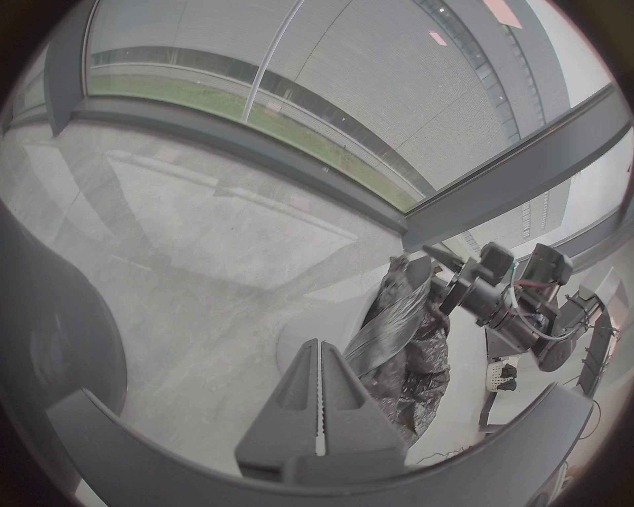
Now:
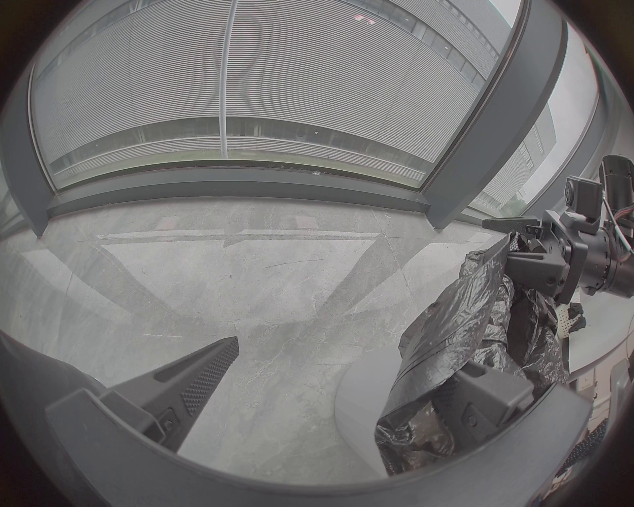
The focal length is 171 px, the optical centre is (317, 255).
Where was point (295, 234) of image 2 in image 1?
[289, 212]
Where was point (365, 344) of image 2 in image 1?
[312, 313]
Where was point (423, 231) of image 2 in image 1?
[393, 248]
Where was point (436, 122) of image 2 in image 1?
[442, 166]
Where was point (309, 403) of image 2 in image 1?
[257, 341]
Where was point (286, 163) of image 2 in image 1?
[303, 150]
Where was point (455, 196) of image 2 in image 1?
[432, 231]
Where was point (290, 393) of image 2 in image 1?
[246, 329]
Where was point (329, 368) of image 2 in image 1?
[280, 321]
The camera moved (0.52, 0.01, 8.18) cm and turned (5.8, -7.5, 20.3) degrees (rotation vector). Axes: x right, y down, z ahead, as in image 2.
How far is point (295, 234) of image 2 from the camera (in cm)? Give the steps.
In image 1: (289, 212)
Lens distortion: small
Corrected for the turn = (289, 212) rotated by (-5.8, 7.5, -20.3) degrees = (302, 238)
Disparity in x = 302 - 295 = 7 px, too small to triangulate
Depth by eye ≈ 36.4 cm
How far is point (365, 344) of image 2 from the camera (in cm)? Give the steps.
In image 1: (312, 313)
Lens distortion: too large to triangulate
Depth by eye ≈ 27.1 cm
